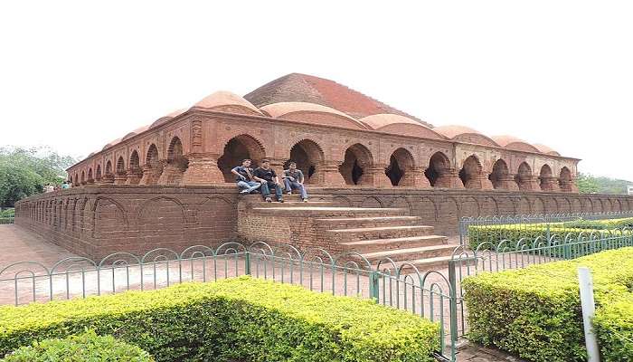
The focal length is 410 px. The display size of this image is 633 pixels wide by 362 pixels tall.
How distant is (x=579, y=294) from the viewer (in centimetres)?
361

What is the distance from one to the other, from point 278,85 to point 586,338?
68.8 ft

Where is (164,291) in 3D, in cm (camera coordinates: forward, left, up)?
(426, 160, -116)

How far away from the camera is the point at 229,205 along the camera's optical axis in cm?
1097

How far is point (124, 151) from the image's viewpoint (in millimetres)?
21094

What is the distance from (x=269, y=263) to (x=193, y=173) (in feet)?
17.7

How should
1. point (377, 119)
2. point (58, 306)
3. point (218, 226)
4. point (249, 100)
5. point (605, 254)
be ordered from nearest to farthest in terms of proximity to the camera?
1. point (58, 306)
2. point (605, 254)
3. point (218, 226)
4. point (377, 119)
5. point (249, 100)

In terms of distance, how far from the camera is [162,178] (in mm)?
16234

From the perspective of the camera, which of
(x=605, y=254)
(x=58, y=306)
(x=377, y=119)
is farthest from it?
(x=377, y=119)

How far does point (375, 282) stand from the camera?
3.89 m

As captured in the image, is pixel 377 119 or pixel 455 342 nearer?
pixel 455 342

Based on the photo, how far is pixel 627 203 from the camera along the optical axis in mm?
26156

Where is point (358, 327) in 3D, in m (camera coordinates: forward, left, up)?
(2.97, -0.31, -1.07)

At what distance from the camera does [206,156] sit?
13289 millimetres

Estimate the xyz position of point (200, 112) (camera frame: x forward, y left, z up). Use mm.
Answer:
(13258, 3790, 2227)

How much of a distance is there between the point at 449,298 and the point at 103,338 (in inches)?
114

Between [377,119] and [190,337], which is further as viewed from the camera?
[377,119]

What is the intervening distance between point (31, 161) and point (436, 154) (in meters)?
57.9

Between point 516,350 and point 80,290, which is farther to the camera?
point 80,290

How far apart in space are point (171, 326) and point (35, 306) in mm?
1252

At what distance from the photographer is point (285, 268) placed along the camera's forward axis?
28.0ft

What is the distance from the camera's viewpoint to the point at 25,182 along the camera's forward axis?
1689 inches

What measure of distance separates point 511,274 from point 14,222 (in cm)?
4015
